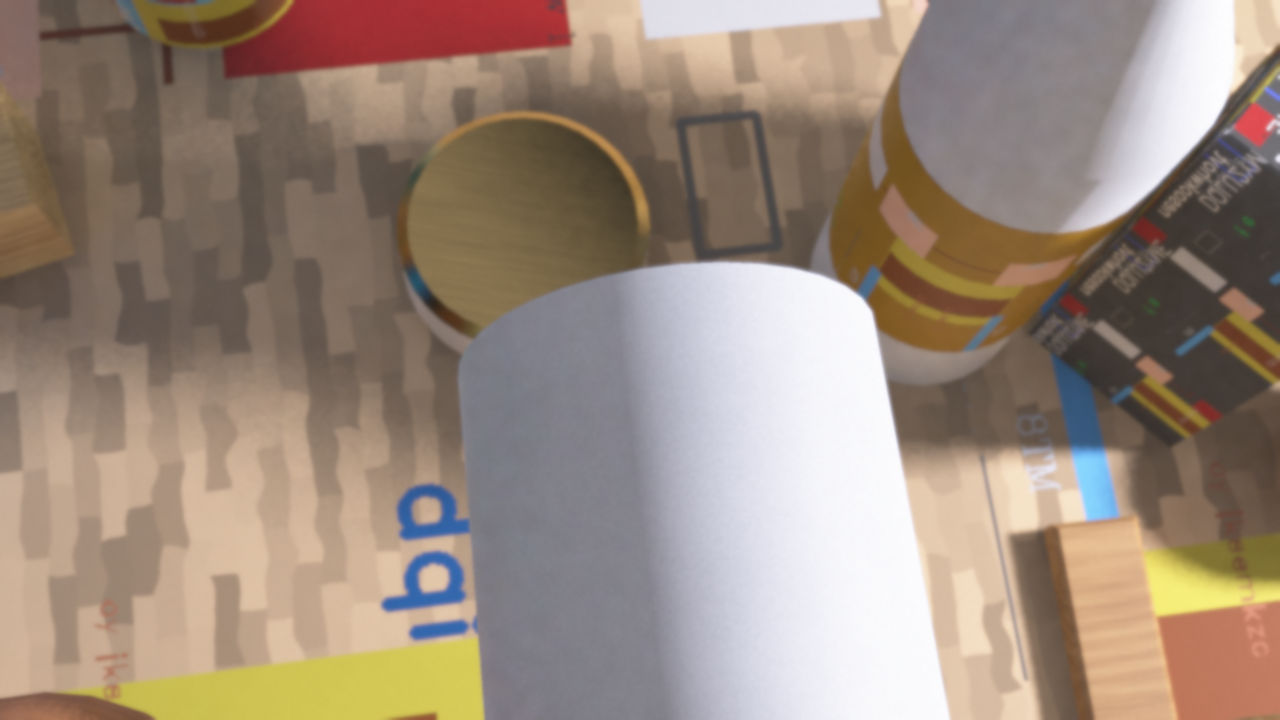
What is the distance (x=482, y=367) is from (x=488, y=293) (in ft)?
0.88

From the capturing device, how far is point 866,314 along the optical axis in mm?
270

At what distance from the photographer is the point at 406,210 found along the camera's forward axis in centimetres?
53.6

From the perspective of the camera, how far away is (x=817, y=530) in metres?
0.24

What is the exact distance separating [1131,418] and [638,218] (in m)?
0.19

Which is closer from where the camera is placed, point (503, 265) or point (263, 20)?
point (503, 265)

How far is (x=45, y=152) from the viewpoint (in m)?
0.57

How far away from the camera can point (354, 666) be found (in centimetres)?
52.6

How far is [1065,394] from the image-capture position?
0.57m

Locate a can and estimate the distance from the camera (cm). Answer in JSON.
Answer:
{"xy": [514, 219], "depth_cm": 53.6}

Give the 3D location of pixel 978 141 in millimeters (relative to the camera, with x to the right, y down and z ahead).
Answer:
(83, -53, 392)

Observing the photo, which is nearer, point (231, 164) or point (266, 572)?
point (266, 572)

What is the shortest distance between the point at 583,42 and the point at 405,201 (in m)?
0.10

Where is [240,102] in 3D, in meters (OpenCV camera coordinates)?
(-0.144, -0.093, 0.580)

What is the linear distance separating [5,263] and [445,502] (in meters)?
0.17

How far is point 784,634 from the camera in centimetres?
22.8

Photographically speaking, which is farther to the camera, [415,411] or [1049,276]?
[415,411]

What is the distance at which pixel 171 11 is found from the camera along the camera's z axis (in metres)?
0.55
